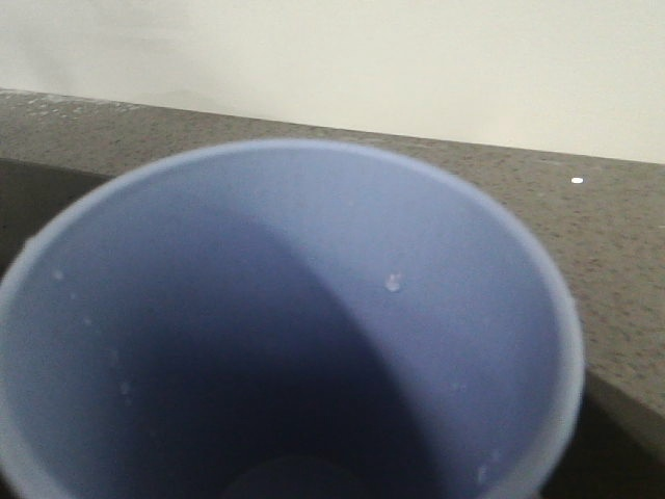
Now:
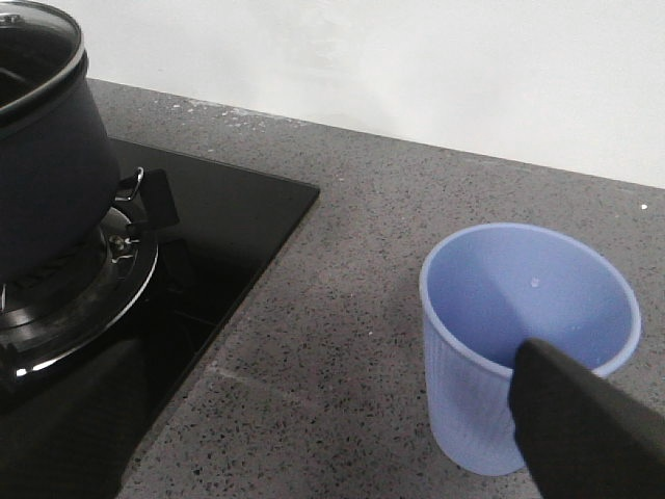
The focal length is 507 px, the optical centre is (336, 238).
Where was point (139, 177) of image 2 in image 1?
out of view
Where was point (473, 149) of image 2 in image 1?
[355, 126]
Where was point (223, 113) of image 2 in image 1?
[30, 100]
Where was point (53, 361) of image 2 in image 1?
out of view
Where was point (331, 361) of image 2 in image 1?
hidden
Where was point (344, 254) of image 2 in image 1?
hidden
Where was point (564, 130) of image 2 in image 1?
[465, 89]
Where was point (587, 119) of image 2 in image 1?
[492, 70]
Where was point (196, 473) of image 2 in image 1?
out of view
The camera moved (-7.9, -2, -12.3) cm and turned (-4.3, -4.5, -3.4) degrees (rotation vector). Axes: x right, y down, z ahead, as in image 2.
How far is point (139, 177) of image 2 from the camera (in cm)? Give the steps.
Match in image 1: out of view, so can't triangulate
Depth: about 33.5 cm
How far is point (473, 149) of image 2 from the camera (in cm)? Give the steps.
Match in image 1: (355, 126)
Lens distortion: small
Without the rotation = (355, 126) rotated by (4.3, 4.5, 3.4) degrees = (404, 87)
Shift in x = 404 - 473 = -69 px
Pixels from centre = 404 - 336 = 68 px
Depth = (focal length * move right - pixels from centre * move ahead) / shift = (507 * (-7.9) - 68 * (-12.3)) / (-69) = (-4005.3 - (-836.4)) / (-69) = -3168.9 / (-69) = 45.9 cm
